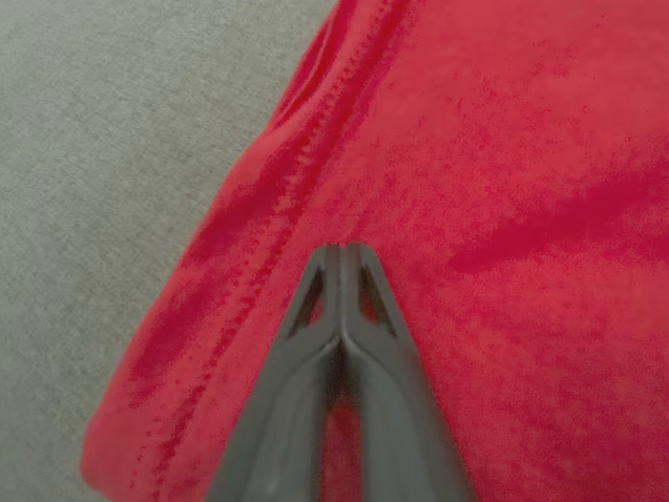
[request] How far back from the lens is the spot at (632, 153) (cm)? Round it. Just the number.
[reply] 9
[request] Give me the range from the camera to the spot at (356, 18). [cm] Round it. Just the number.
[reply] 12
[request] what is distance of the spot at (56, 66) to the camera
[cm] Round it. Just the number.
[reply] 25
[request] What is the Euclidean distance between the spot at (632, 153) and the spot at (56, 66) (cm)? Round it. Just the number.
[reply] 25
[request] From the camera, how far is the spot at (552, 181) (cm)? Round it. Just the number.
[reply] 10
[request] Can you tell me whether the spot at (129, 47) or the spot at (29, 362) is closer to the camera?
[reply] spot at (29, 362)
[request] Can you tell how far the spot at (167, 173) is from the camera (cm)? Round it. Just the number.
[reply] 17
[request] Could you work out the distance between the spot at (29, 362) and the spot at (356, 18) (cm)? Round it. Just the number.
[reply] 14
